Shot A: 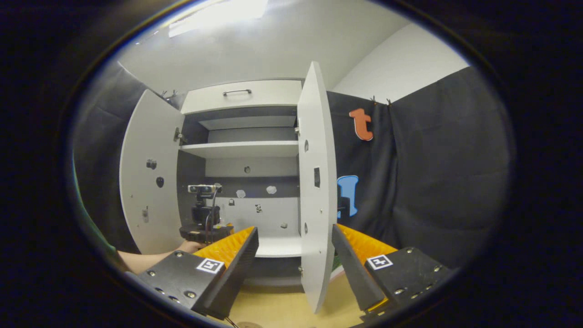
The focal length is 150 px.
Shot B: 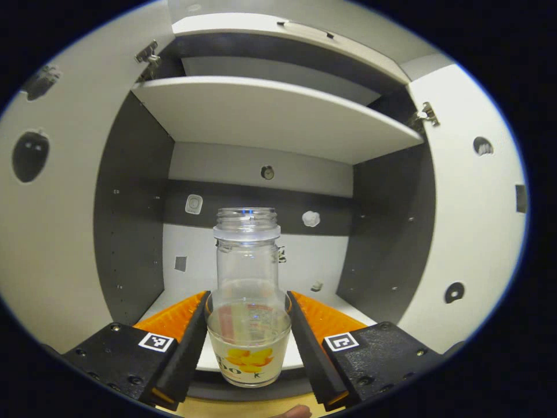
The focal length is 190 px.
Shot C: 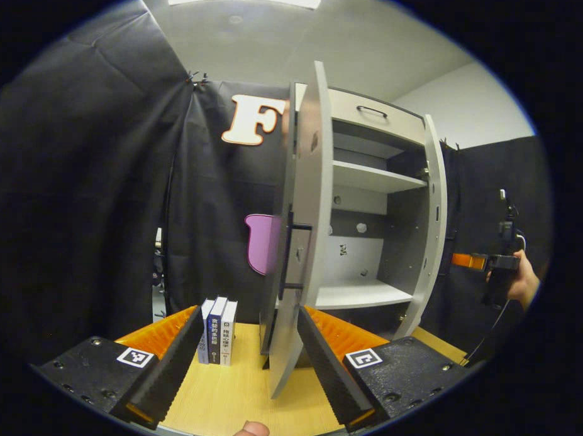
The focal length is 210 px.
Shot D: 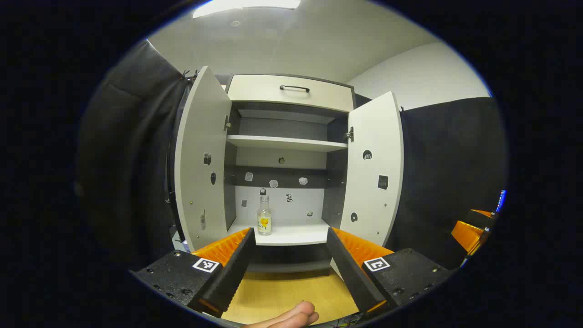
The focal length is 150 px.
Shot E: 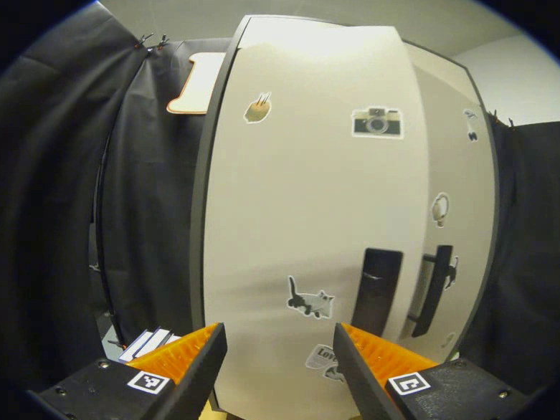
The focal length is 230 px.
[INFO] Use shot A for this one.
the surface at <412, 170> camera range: 76.2 centimetres
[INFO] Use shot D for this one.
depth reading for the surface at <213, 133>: 34.7 centimetres
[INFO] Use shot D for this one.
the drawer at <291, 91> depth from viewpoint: 47.5 centimetres
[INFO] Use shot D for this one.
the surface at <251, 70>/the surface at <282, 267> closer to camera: The surface at <282, 267>
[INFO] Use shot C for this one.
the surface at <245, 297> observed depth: 80.3 centimetres
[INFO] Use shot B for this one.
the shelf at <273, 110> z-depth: 25.0 centimetres
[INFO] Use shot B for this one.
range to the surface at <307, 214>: 44.8 centimetres
